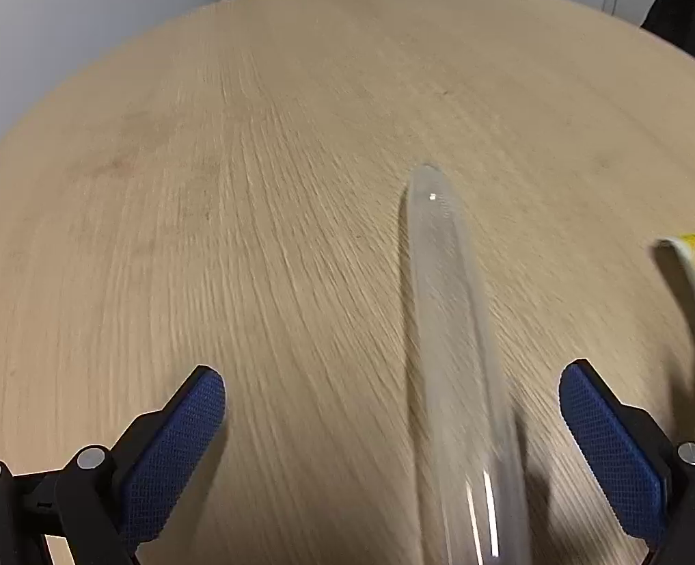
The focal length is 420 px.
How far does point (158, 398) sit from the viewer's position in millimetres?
147

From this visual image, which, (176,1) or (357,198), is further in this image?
(176,1)

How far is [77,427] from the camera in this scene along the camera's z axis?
140 mm

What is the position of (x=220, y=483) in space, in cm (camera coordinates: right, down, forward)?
(-4.4, 6.8, 12.7)

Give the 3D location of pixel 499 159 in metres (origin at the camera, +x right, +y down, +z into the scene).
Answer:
(0.081, -0.065, 0.207)

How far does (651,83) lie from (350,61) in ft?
0.856

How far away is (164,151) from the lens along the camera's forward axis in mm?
243

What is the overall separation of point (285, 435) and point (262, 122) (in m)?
0.193

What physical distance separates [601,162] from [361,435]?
19.5 centimetres

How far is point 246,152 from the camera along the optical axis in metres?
0.231

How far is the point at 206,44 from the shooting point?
35.4 cm

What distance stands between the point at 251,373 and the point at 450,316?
0.078 m

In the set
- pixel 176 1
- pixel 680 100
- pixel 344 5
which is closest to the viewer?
pixel 680 100

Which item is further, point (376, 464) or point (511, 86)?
point (511, 86)

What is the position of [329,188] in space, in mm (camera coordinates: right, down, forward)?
(-9, -46, 205)

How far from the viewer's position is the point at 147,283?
0.592ft

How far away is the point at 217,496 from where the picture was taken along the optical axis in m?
0.124

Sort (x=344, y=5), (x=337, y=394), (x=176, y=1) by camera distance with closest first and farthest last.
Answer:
(x=337, y=394), (x=344, y=5), (x=176, y=1)

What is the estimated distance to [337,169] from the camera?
213 mm

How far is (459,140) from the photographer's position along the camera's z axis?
0.722 ft

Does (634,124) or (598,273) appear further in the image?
(634,124)

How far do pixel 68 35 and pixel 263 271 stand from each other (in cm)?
85.6

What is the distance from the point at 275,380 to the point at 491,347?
0.080 m
